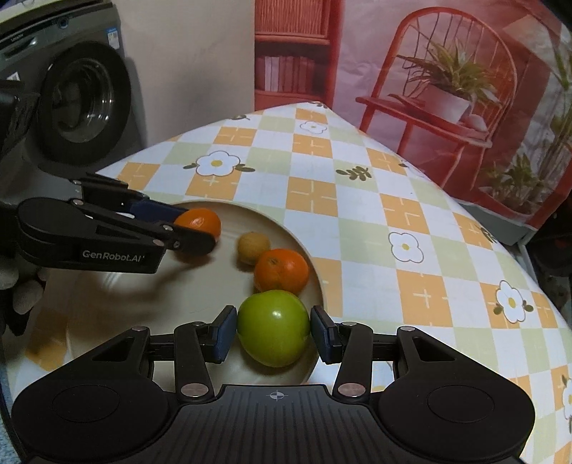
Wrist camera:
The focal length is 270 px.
Q1. does the green apple near (274,327) sit closer to the lens than the plate near (229,296) does
Return a boolean.
A1. True

Q2. What's farther from the viewpoint: the washing machine near (72,96) or the small tan fruit near (254,247)?
A2. The washing machine.

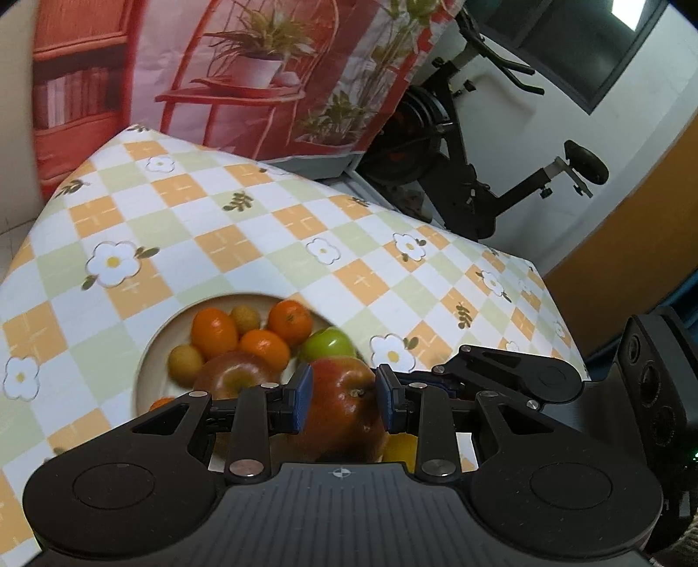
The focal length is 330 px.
Q3. does the checkered flower cloth near (262,244) sit closer to the lens than the beige plate near (151,349) does
Return a boolean.
A3. False

Q4. What's farther from the viewpoint: the exercise bike near (471,175) or the green apple near (327,345)?
A4. The exercise bike.

